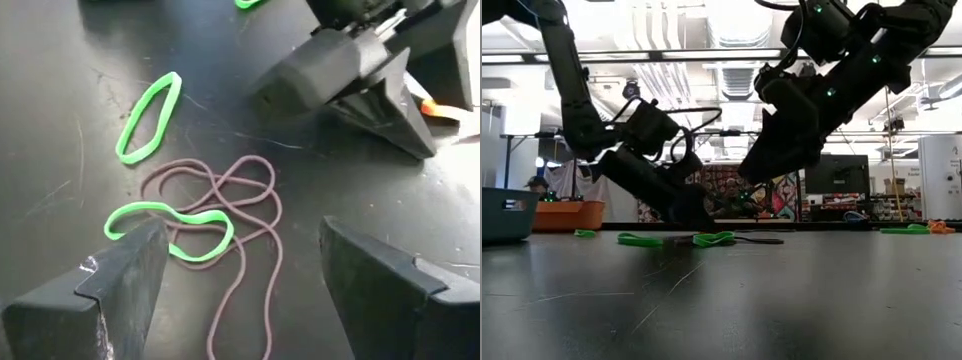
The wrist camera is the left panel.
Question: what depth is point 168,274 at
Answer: 17.7 cm

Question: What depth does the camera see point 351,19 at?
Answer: 18.4 cm

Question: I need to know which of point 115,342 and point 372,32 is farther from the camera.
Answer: point 372,32

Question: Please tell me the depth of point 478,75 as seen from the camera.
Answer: 25.2 cm

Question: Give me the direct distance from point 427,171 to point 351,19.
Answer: 10.3 cm

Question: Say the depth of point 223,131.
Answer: 22.5 cm

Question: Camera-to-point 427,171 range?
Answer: 21.1 cm

